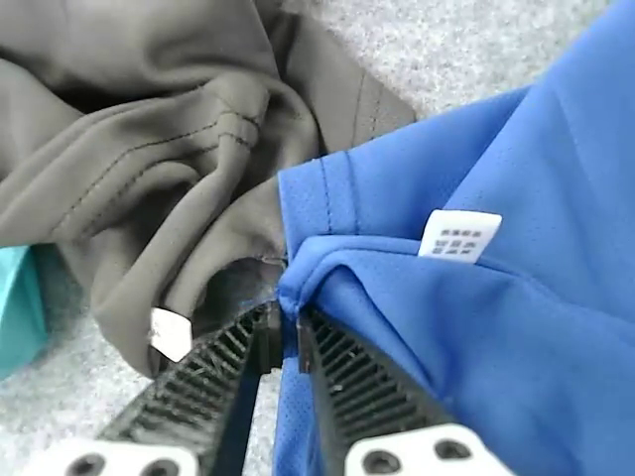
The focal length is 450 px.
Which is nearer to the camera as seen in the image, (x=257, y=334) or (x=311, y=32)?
(x=257, y=334)

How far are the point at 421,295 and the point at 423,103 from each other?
0.06 m

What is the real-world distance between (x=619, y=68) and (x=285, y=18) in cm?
9.4

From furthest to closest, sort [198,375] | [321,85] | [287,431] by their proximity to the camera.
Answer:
[321,85], [287,431], [198,375]

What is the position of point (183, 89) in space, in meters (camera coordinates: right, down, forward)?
(-0.035, -0.041, 0.128)

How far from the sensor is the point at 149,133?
0.12 m

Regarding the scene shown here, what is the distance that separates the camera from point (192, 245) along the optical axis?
0.380 feet

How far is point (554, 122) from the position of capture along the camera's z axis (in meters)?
0.11

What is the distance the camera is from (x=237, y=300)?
139 millimetres

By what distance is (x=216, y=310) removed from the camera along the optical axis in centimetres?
13.9

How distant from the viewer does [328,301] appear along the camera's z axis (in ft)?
0.36

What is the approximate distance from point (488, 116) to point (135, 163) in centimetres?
9.3

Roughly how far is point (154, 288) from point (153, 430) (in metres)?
0.04

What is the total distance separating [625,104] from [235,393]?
4.57 inches

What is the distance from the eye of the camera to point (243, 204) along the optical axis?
116 mm

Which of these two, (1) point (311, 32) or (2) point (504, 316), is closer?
(2) point (504, 316)

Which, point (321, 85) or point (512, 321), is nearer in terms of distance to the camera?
point (512, 321)

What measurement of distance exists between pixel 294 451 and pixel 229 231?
2.26 inches

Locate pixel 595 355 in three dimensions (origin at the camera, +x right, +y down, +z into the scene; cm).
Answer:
(6.4, 2.7, 10.0)

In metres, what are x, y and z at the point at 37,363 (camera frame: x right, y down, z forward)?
(-0.092, 0.045, 0.155)

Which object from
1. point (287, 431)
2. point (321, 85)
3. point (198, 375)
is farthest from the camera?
point (321, 85)

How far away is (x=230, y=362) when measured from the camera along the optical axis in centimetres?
9.5

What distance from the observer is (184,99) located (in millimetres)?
128
